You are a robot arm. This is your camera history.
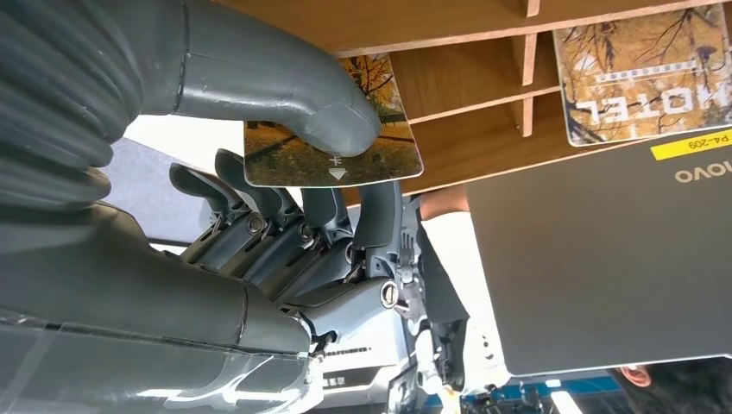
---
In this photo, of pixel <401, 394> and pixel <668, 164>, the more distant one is pixel <401, 394>.
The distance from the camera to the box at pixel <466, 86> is 5.7 inches.
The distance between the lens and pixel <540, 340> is 10.1 inches.
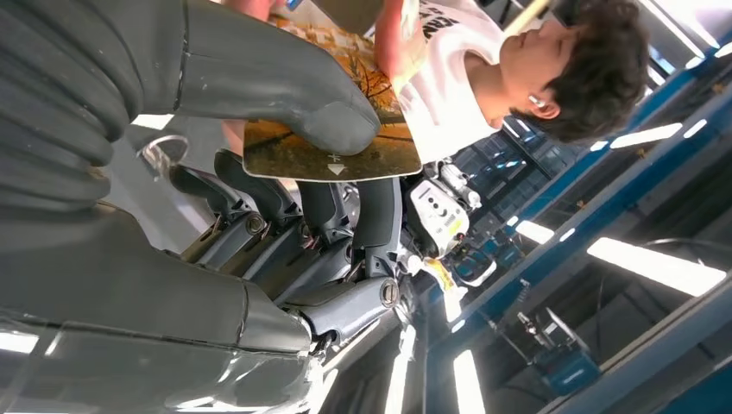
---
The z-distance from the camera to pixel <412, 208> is 81.0 inches.
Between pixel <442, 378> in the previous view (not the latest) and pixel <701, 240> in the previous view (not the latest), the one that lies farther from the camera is pixel <442, 378> in the previous view (not the latest).
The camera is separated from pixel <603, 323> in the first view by 9.8 inches.
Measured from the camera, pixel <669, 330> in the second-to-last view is 9.3 inches away.
